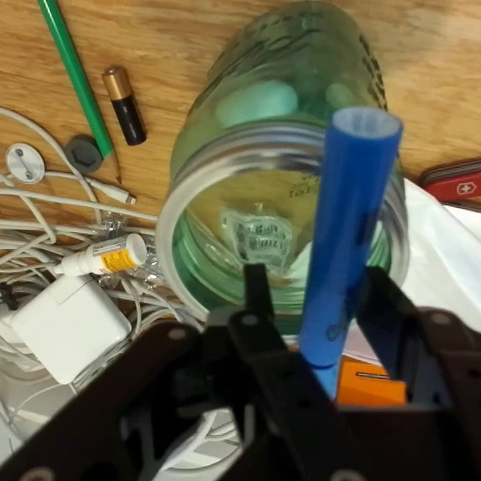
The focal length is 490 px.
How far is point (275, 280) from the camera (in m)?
0.196
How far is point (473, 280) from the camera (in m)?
0.324
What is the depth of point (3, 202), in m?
0.391
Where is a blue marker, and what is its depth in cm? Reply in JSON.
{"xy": [363, 132], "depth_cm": 12.1}
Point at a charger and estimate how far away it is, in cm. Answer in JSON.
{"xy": [69, 325], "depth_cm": 39.8}
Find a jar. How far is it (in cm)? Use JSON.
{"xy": [232, 139], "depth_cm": 15.6}
